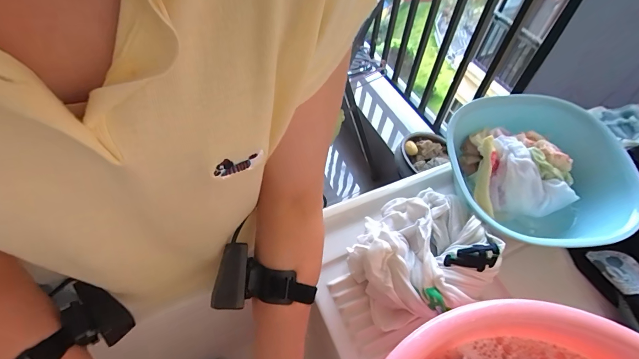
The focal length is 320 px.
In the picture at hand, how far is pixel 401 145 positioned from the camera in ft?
4.496

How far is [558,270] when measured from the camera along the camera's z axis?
0.470 metres

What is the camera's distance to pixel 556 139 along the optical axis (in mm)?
508

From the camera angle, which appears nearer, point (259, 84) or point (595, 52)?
point (259, 84)

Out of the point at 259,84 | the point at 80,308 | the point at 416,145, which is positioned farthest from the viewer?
the point at 416,145

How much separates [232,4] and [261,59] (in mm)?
33

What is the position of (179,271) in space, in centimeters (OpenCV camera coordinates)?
(-15.7, 10.3, 35.7)

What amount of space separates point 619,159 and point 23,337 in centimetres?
71.2

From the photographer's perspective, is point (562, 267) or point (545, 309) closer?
point (545, 309)

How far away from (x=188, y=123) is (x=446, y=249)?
1.136 ft

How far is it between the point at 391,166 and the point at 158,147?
1.512 metres

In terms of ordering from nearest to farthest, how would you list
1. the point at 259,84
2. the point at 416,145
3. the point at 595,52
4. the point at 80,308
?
the point at 259,84, the point at 80,308, the point at 595,52, the point at 416,145

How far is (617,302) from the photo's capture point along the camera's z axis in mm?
408

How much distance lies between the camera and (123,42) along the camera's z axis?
16.9 cm

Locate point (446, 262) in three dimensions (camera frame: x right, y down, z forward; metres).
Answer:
(0.153, 0.100, 0.384)

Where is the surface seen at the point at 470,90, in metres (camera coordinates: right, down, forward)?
(0.593, -0.349, 1.249)

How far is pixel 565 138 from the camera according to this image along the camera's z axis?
49.6cm

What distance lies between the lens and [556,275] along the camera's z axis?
0.469m

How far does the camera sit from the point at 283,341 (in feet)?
1.132

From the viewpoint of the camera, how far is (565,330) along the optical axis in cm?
30.7

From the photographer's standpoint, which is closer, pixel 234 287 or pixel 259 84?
pixel 259 84

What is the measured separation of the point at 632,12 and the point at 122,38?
1096 mm

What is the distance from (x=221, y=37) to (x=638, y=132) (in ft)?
2.477
